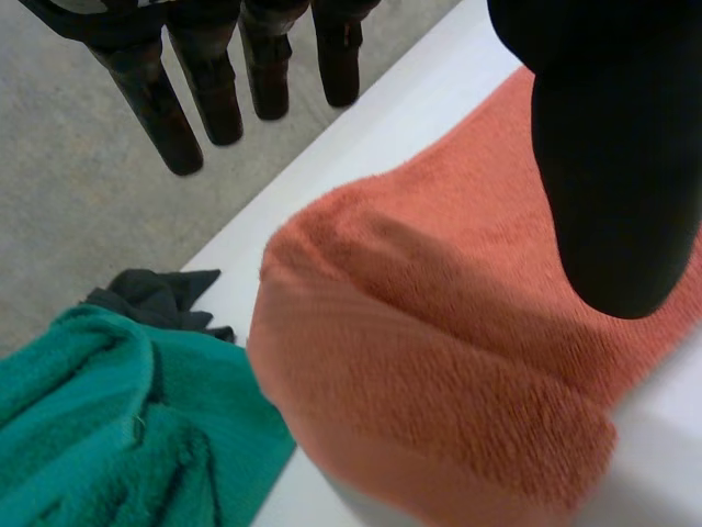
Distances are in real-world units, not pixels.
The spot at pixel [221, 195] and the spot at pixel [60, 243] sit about 20.8 cm from each other.
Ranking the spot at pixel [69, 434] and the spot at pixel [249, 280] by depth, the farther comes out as the spot at pixel [249, 280].
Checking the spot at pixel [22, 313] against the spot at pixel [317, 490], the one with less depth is the spot at pixel [317, 490].
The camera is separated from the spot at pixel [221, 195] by 61.5 cm.
